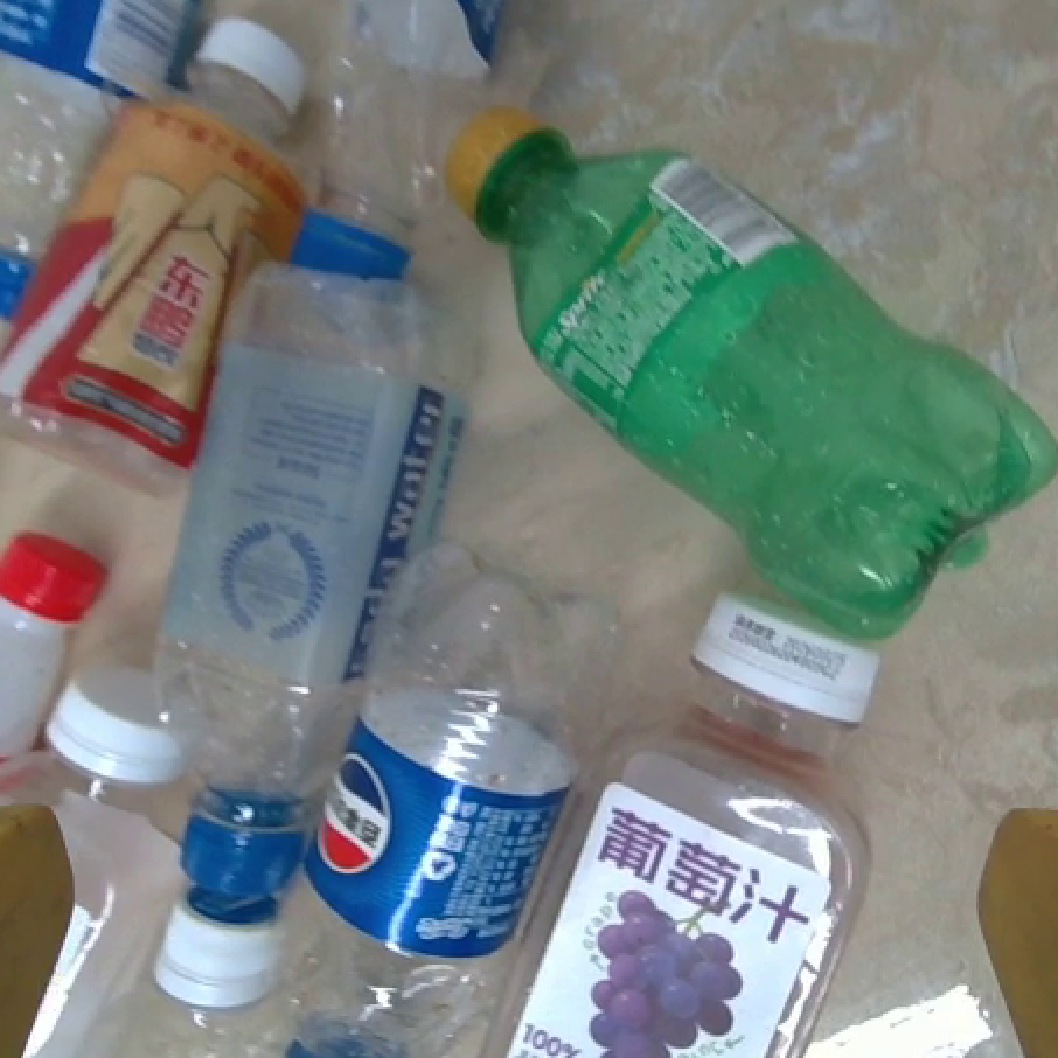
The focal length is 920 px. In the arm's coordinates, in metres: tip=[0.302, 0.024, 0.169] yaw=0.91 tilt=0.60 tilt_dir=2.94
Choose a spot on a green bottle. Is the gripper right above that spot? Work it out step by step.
Green bottle: pixel (853, 444)
Spot straight below the gripper: (688, 695)
Offset right in the image ≈ 0.036 m
Offset up in the image ≈ 0.052 m
Image right, in the arm's axes = (cos(yaw), sin(yaw)) = (cos(0.91), sin(0.91)) = (0.614, 0.790)
Image up, in the arm's axes = (-sin(yaw), cos(yaw)) = (-0.790, 0.614)
Move = offset right × image right + offset up × image up = 0.036 × (0.614, 0.790) + 0.052 × (-0.790, 0.614) = (-0.019, 0.060) m
New position = tip + move = (0.302, 0.024) + (-0.019, 0.060) = (0.283, 0.084) m
Distance to move = √((-0.019)² + 0.060²) = 0.063 m
Lined up (within 0.02 m)? 0.063 ≥ 0.02, so no
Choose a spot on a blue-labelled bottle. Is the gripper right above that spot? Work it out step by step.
Blue-labelled bottle: pixel (454, 776)
Spot straight below the gripper: (688, 695)
Offset right in the image ≈ -0.047 m
Offset up in the image ≈ -0.016 m
Image right, in the arm's axes = (cos(yaw), sin(yaw)) = (cos(0.91), sin(0.91)) = (0.614, 0.790)
Image up, in the arm's axes = (-sin(yaw), cos(yaw)) = (-0.790, 0.614)
Move = offset right × image right + offset up × image up = -0.047 × (0.614, 0.790) + (-0.016) × (-0.790, 0.614) = (-0.016, -0.047) m
New position = tip + move = (0.302, 0.024) + (-0.016, -0.047) = (0.286, -0.023) m
Distance to move = √((-0.016)² + (-0.047)²) = 0.050 m
Lined up (within 0.02 m)? 0.050 ≥ 0.02, so no
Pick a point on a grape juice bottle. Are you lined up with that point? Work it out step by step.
Grape juice bottle: pixel (701, 898)
Spot straight below the gripper: (688, 695)
Offset right in the image ≈ 0.005 m
Offset up in the image ≈ -0.043 m
Image right, in the arm's axes = (cos(yaw), sin(yaw)) = (cos(0.91), sin(0.91)) = (0.614, 0.790)
Image up, in the arm's axes = (-sin(yaw), cos(yaw)) = (-0.790, 0.614)
Move = offset right × image right + offset up × image up = 0.005 × (0.614, 0.790) + (-0.043) × (-0.790, 0.614) = (0.037, -0.022) m
New position = tip + move = (0.302, 0.024) + (0.037, -0.022) = (0.339, 0.002) m
Distance to move = √(0.037² + (-0.022)²) = 0.043 m
Lined up (within 0.02 m)? 0.043 ≥ 0.02, so no
